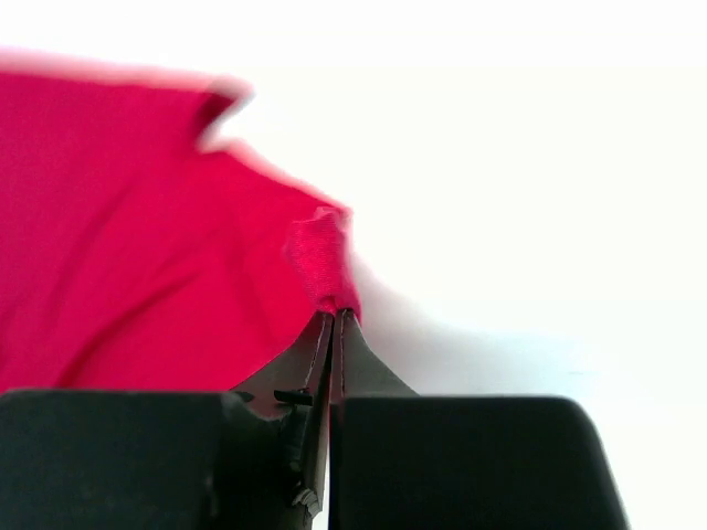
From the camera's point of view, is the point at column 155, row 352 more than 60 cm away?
no

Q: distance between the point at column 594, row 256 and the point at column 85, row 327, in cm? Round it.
Looks like 40 cm.

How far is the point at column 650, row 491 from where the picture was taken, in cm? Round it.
Depth: 31 cm.

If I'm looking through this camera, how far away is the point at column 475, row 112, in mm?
It's roughly 333 mm from the lens.

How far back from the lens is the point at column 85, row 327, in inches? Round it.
The point at column 85, row 327 sits about 14 in away.

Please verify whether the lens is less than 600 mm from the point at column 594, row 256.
yes

